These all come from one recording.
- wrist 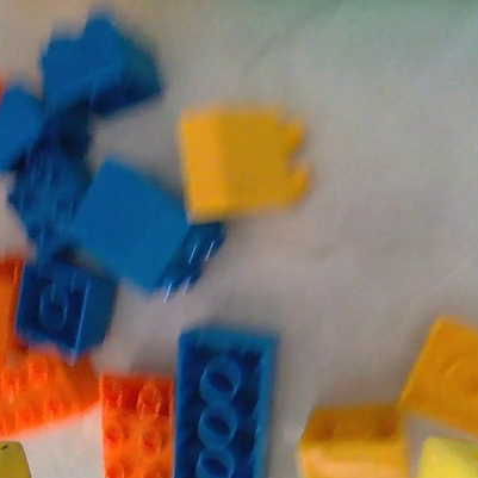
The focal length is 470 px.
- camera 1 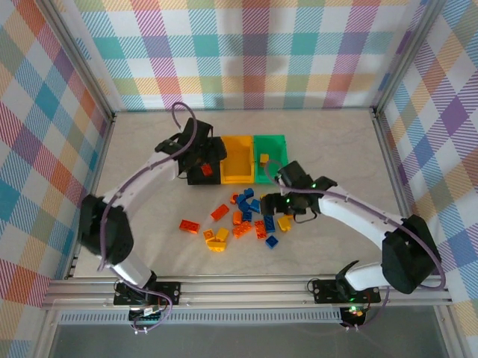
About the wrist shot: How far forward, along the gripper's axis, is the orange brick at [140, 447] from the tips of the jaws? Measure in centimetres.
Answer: 6.3 cm
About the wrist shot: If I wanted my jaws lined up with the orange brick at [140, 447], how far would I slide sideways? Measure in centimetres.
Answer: left: 3.0 cm
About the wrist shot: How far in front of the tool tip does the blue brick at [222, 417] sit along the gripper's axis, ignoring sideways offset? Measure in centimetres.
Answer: 6.0 cm
